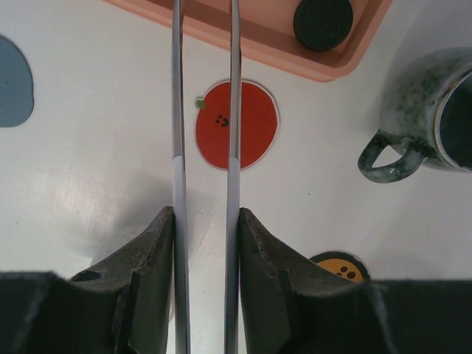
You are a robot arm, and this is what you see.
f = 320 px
Query: To get the green mug over to the red coaster at (259, 110), would it have to go right or left in the image?
Result: left
Query: Name the horizontal side of the dark round pastry, as seen in the picture, where the gripper is.
Result: left
Query: Does the green mug need to move down or up in the image so that it reaches the dark round pastry?
Result: up
